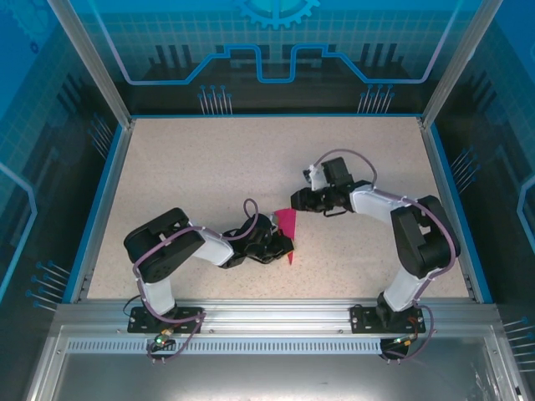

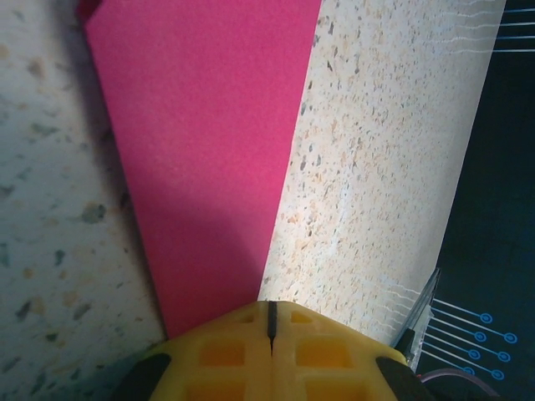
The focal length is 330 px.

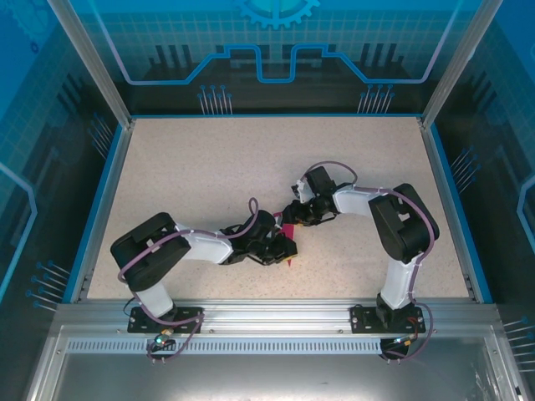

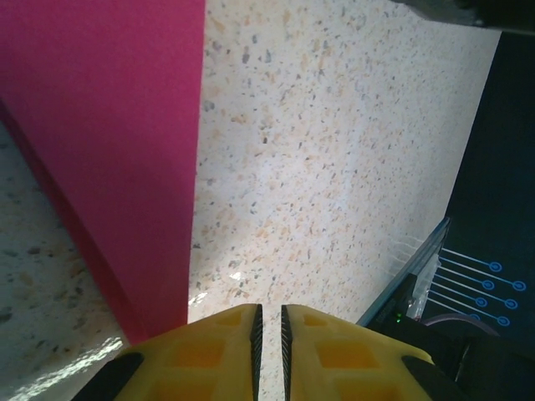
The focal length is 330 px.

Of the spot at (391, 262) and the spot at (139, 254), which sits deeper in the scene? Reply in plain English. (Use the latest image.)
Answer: The spot at (391, 262), it's more distant.
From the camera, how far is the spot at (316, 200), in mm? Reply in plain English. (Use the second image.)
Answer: Close to 112 mm.
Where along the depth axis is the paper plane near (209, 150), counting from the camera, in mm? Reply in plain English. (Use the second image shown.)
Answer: 63 mm, roughly.
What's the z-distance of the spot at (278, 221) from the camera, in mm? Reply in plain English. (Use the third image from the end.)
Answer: 95 mm.
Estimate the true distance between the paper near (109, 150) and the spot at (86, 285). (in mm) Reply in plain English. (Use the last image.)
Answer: My estimate is 32 mm.
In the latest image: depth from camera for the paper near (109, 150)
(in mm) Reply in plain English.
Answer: Somewhere near 65 mm.
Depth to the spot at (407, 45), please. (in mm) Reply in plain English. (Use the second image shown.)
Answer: Close to 151 mm.
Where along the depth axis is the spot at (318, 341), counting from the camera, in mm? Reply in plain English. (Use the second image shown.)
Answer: It's roughly 69 mm from the lens.
